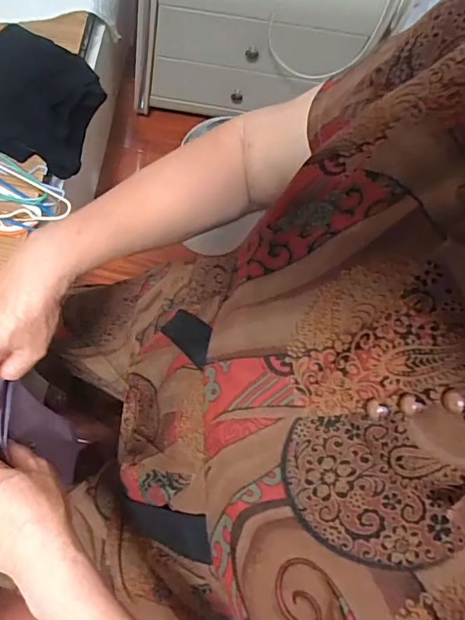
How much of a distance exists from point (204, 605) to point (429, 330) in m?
0.345

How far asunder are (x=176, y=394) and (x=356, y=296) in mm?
178

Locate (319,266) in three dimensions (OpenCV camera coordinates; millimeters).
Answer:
(42, -26, 292)

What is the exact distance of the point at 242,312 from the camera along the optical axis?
312 mm

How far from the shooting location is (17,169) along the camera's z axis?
2.267 ft

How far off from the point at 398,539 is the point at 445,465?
4.2cm

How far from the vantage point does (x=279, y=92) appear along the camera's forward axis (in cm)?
113.1

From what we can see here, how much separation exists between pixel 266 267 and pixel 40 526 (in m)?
0.228

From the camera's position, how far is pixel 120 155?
1267mm

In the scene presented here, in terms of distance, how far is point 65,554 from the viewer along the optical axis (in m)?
0.306

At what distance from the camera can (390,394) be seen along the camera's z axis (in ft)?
0.865

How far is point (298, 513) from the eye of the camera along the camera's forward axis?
0.265 metres

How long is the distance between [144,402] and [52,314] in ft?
0.550

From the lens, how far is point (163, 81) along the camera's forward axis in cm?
110.6

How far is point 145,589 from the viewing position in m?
0.503

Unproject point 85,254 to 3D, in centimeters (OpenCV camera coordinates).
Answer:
(-11.5, -4.3, 34.3)

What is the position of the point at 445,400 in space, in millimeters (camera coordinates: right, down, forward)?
(85, 39, 246)
